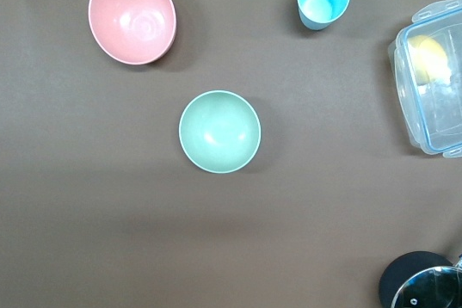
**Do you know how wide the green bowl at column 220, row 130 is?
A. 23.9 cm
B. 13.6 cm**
B

